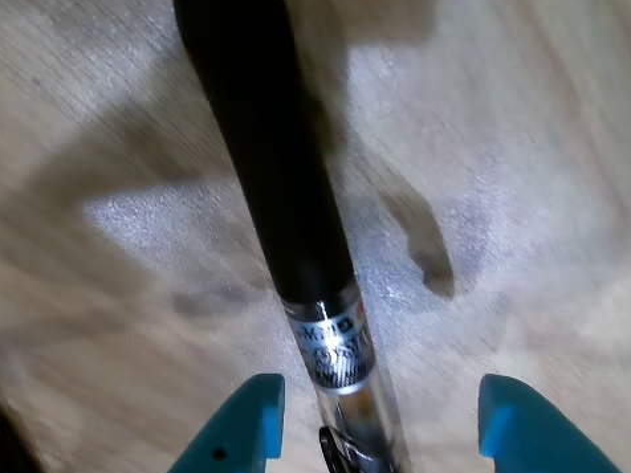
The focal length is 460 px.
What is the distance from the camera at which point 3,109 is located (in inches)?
4.20

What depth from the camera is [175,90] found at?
0.110m

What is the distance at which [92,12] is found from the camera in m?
0.101

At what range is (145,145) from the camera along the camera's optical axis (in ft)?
0.376

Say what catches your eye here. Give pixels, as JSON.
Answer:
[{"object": "black pen", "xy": [275, 184]}, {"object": "wooden table", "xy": [560, 130]}]

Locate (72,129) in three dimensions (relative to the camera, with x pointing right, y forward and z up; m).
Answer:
(-0.060, 0.110, 0.027)

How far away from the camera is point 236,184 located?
0.399 ft

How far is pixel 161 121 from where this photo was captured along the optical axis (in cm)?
11.2

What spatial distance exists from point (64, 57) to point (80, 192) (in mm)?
33

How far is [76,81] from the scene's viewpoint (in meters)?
0.106

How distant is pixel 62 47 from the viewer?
10.3cm

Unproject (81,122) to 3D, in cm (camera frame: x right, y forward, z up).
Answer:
(-5.7, 11.0, 2.8)
